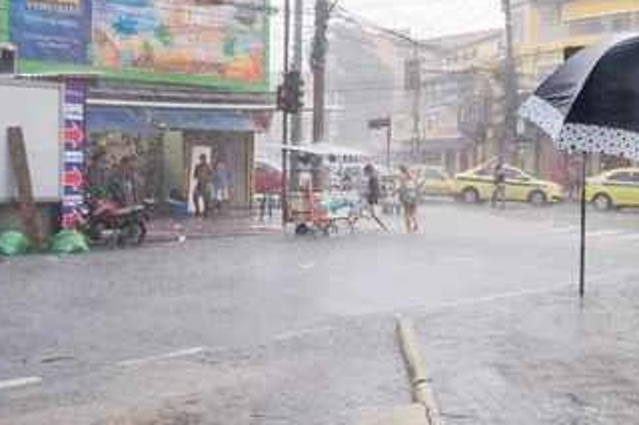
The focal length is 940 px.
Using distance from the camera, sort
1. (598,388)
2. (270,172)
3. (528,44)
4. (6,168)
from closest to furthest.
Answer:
(598,388) → (6,168) → (270,172) → (528,44)

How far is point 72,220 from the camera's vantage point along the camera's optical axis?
65.5 feet

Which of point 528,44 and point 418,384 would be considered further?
point 528,44

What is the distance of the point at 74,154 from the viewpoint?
2007 centimetres

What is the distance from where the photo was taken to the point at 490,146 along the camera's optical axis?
5639cm

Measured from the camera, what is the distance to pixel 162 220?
27065mm

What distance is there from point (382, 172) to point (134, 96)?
12.9 meters

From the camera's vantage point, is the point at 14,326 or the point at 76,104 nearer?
the point at 14,326

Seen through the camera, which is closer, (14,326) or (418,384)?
(418,384)

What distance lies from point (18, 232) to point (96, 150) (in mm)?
8026

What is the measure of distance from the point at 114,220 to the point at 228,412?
1360 centimetres

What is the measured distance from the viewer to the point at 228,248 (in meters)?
19.7

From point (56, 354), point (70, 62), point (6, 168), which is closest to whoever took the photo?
point (56, 354)

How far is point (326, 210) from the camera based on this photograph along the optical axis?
2358cm

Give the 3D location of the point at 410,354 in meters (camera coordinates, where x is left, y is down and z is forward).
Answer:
(-0.82, 1.28, 8.38)

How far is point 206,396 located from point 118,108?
62.8 feet

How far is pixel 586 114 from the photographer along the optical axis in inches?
156

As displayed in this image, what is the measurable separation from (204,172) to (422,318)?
724 inches

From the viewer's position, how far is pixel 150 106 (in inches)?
1029

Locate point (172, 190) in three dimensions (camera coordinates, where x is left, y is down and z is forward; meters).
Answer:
(4.36, -0.64, 28.36)

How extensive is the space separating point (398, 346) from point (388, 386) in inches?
64.9

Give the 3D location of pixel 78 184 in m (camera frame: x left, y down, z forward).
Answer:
(5.04, -0.58, 20.15)

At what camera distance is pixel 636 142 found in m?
3.77
